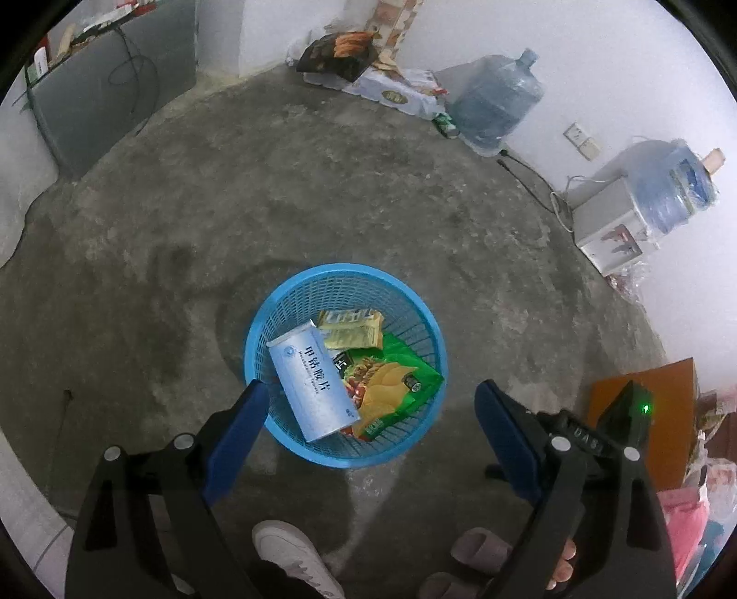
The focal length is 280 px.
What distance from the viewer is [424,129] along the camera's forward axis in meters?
0.859

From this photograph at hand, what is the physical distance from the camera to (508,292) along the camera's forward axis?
29.00 inches

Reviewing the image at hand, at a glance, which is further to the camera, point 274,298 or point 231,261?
point 231,261

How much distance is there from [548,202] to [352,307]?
1095mm

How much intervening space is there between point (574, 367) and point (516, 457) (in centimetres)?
95.6

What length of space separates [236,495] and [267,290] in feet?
1.356

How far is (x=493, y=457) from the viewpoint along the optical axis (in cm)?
58.1

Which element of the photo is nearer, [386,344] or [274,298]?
[274,298]

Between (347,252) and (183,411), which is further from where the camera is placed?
(347,252)

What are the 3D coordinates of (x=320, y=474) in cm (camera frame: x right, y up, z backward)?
(-9.2, -31.1, -46.9)

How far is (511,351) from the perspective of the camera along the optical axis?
2.235 ft

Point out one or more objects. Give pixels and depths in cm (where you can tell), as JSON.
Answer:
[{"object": "white-and-blue box", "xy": [312, 382], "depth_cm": 31.9}, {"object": "blue mesh basket", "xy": [285, 299]}, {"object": "water dispenser", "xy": [613, 220]}, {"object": "gold sachet", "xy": [353, 330], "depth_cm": 38.7}, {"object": "green chip bag", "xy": [396, 382], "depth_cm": 34.7}]

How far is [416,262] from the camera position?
663mm

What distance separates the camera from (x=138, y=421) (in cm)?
38.1

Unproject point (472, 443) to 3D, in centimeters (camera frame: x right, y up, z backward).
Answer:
(24.2, -31.0, -57.6)

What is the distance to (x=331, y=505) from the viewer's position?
45.5 centimetres

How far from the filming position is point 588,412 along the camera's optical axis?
28.76 inches

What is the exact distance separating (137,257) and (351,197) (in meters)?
0.532
